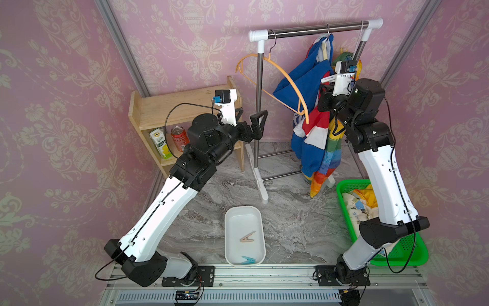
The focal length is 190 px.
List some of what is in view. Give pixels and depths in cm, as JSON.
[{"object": "blue clothespin", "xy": [248, 260], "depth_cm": 78.8}, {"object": "pink clothespin", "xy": [245, 239], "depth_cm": 83.8}, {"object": "white clothespin", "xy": [231, 237], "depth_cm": 85.2}, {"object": "white plastic tray", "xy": [245, 235], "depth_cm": 85.2}]
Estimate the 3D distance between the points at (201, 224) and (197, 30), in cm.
84.7
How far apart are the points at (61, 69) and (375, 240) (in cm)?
99.4
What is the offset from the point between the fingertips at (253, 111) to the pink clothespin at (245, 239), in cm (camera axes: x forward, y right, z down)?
26.8, -3.1, 49.9
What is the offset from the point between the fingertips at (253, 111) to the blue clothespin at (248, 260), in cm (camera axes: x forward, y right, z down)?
21.9, -1.5, 56.8
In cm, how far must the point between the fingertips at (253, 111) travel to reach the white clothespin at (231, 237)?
57.9
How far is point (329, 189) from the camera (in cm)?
100.3
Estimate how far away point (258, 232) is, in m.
0.862
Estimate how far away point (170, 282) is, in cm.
74.0
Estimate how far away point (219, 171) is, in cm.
108.0
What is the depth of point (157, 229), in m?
0.401
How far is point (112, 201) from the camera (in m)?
0.774
